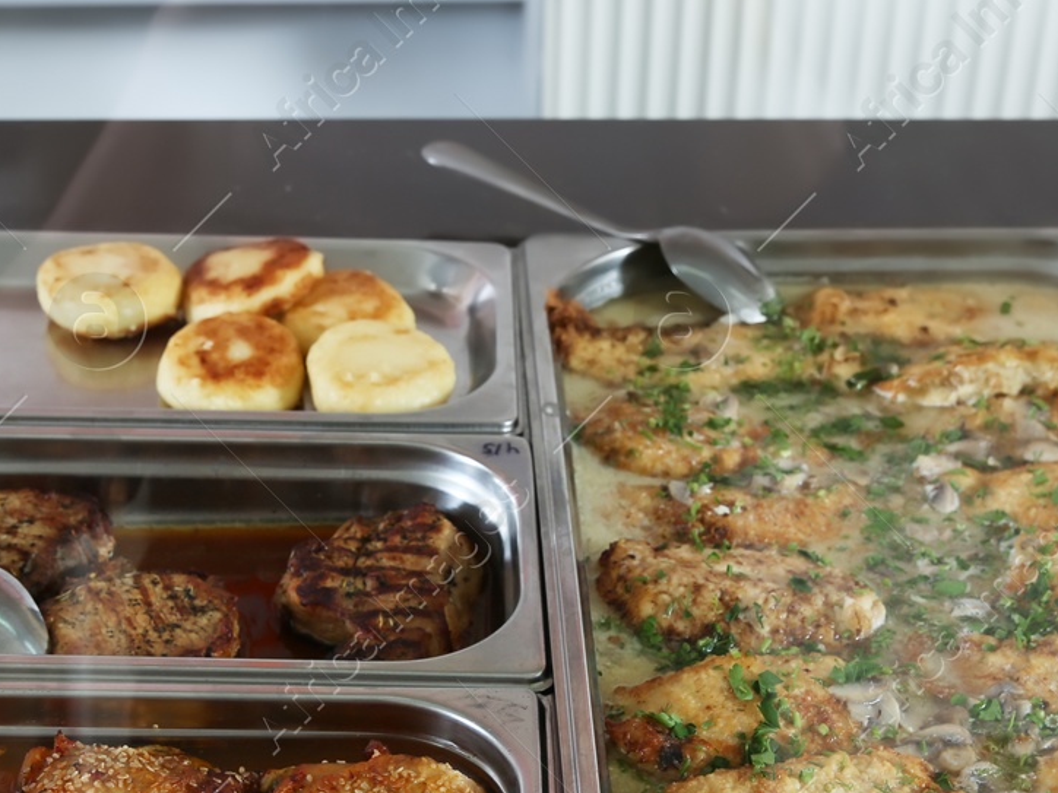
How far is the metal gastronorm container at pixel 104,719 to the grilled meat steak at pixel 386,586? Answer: Around 12 cm.
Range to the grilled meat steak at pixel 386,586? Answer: Close to 89 cm.
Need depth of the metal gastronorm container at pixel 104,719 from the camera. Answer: Estimated at 84 cm.
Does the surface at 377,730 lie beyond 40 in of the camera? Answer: No
